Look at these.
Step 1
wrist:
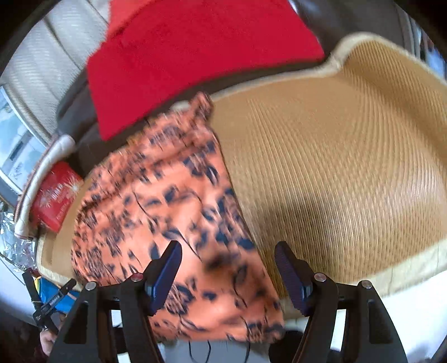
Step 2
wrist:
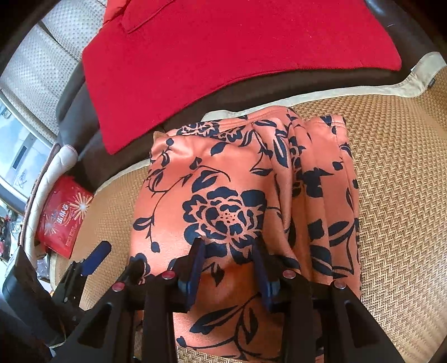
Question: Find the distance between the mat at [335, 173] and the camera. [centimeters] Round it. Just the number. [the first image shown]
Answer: 17

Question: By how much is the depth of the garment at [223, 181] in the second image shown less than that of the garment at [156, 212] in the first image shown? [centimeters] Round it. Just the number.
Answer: 7

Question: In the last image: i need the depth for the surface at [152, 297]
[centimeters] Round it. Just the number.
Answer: 6

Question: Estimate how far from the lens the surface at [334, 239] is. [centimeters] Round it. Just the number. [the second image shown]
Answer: 10

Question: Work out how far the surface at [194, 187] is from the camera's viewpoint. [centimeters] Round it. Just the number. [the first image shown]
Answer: 22

